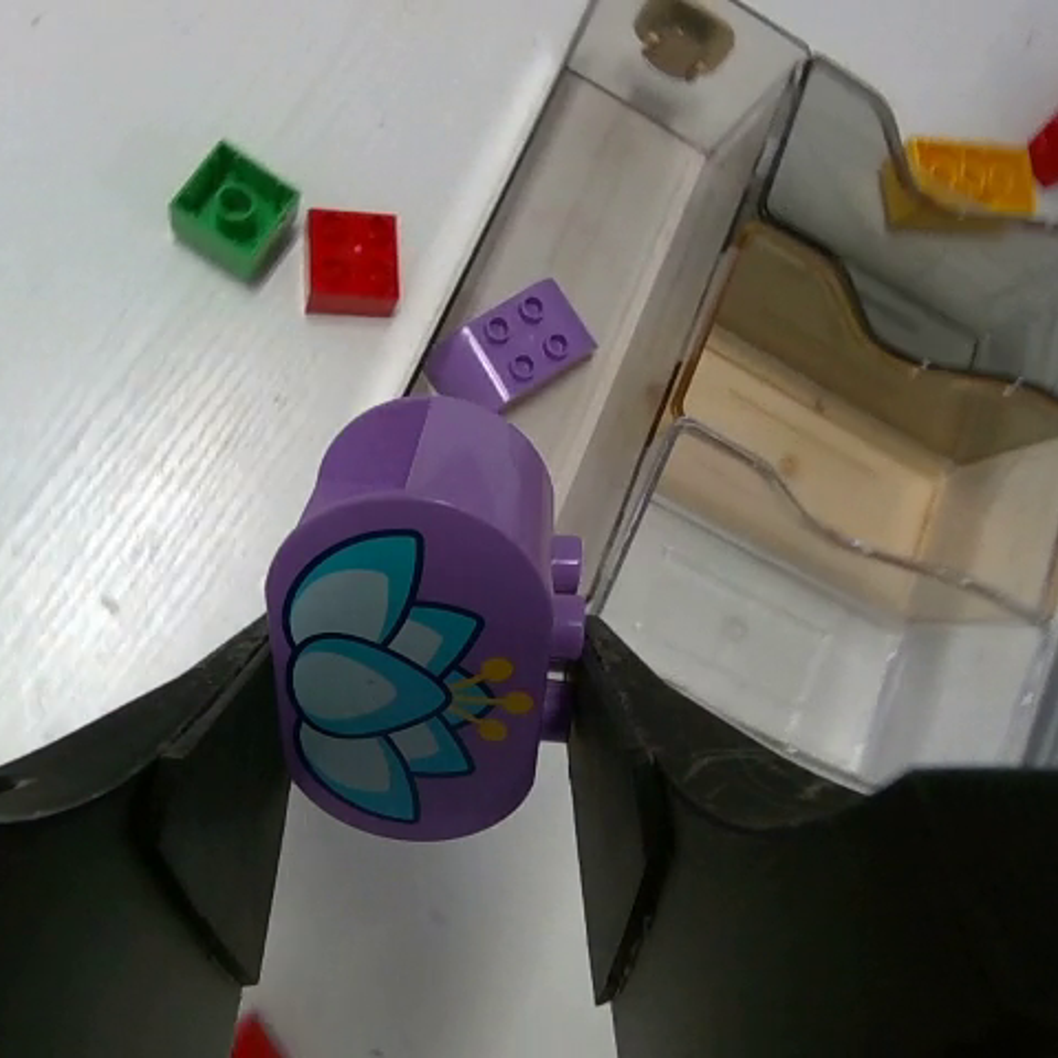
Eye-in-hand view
If the picture were rotated 90 degrees clockwise, would the green brick seen at (x=232, y=210) appear below or above the purple brick seen at (x=516, y=347)?
above

With only leftward moves allowed in the camera's view, which of the green brick seen at (x=232, y=210) or the purple brick seen at (x=516, y=347) should be moved to close the gap between them?
the purple brick

